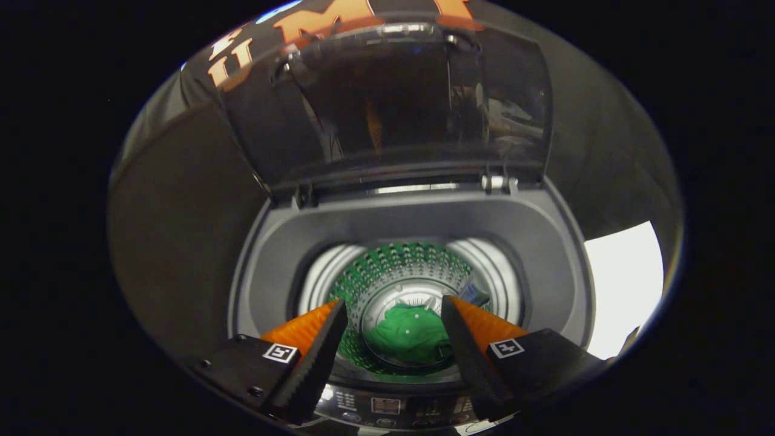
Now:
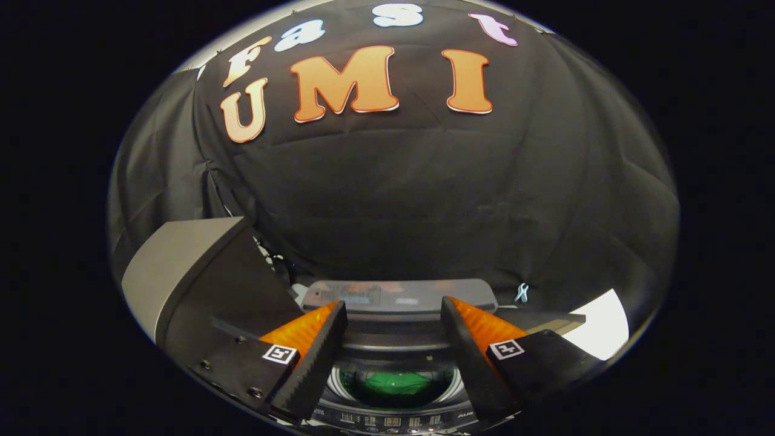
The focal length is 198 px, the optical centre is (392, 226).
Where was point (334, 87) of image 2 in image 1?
[318, 24]
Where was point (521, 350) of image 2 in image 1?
on the gripper
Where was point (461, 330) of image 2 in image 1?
on the gripper
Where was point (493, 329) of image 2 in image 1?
on the gripper
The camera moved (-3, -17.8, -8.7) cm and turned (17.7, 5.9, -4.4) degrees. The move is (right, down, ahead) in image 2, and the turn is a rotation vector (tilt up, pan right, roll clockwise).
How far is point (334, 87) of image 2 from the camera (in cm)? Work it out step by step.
Match in image 1: (318, 24)
Lens distortion: too large to triangulate
Depth ≈ 48.8 cm
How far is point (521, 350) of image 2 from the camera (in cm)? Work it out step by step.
Match in image 1: it moves with the camera, so can't triangulate
Depth ≈ 5.8 cm
